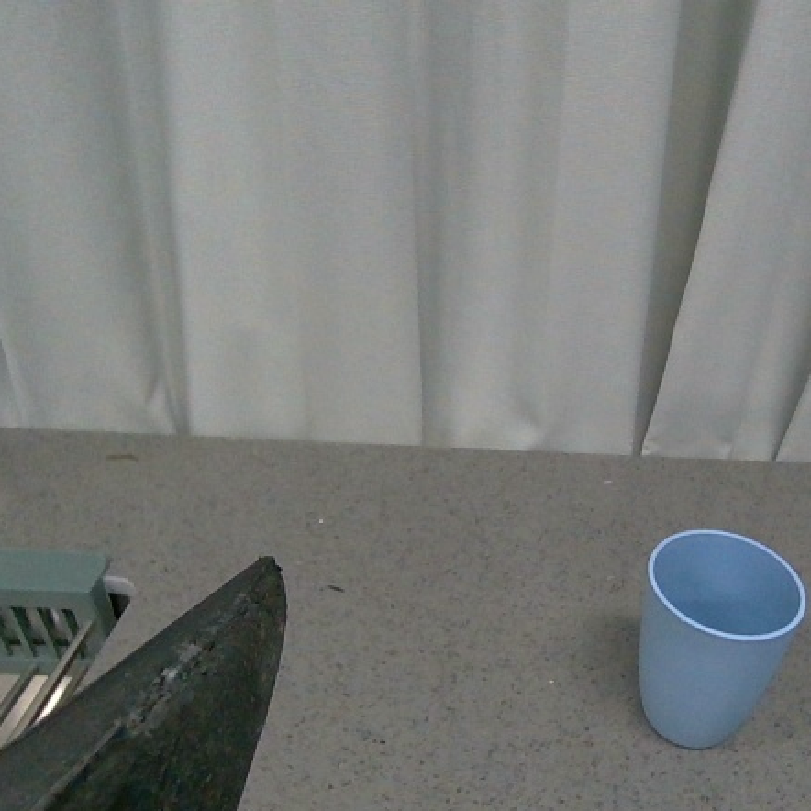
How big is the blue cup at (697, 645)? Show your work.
Physical size: about 11.7 cm
Edge pixels: (655, 729), (750, 541)
Apparent size = sqrt((750 - 655)^2 + (729 - 541)^2) = 211 px
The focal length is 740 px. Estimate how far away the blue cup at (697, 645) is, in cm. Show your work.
Distance from the camera = focal length * physical size / apparent size = 740 * 11.7 / 211 = 41.0 cm
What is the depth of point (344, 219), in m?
0.56
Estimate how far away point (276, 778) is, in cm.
37.5
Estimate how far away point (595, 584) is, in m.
0.52
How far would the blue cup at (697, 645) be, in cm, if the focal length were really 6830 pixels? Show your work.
Distance from the camera = focal length * physical size / apparent size = 6830 * 11.7 / 211 = 378.7 cm
